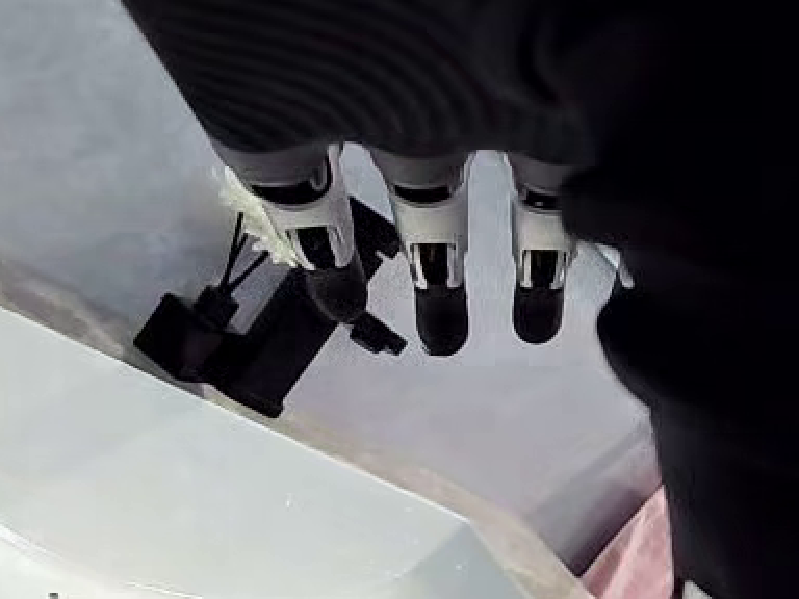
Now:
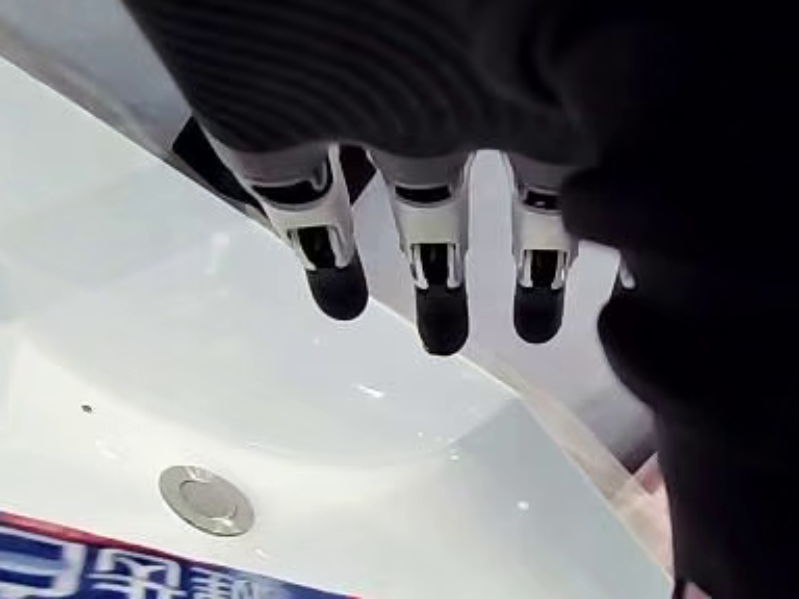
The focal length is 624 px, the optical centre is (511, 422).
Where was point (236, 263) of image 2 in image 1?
[195, 438]
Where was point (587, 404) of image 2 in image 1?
[538, 511]
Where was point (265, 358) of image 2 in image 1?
[222, 519]
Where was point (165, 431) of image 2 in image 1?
out of view
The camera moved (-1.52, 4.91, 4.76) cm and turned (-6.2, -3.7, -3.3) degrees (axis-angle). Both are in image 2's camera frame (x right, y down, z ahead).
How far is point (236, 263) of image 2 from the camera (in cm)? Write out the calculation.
In image 1: (195, 438)
Lens distortion: small
Corrected for the turn = (195, 438) rotated by (6.2, 3.7, 3.3) degrees = (244, 354)
Shift in y = 354 - 263 = 91 px
Pixels from centre = 354 - 422 = -68 px
Depth = (focal length × move down - pixels from centre × move ahead) / shift = (624 × 4.91 - (-68) × 4.76) / 91 = (3063.84 - (-323.68)) / 91 = 3387.52 / 91 = 37.2 cm
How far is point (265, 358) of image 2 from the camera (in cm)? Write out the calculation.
In image 1: (222, 519)
Lens distortion: small
Corrected for the turn = (222, 519) rotated by (6.2, 3.7, 3.3) degrees = (269, 434)
Shift in y = 434 - 358 = 76 px
Pixels from centre = 434 - 422 = 12 px
Depth = (focal length × move down - pixels from centre × move ahead) / shift = (624 × 4.91 - 12 × 4.76) / 76 = (3063.84 - 57.12) / 76 = 3006.72 / 76 = 39.6 cm
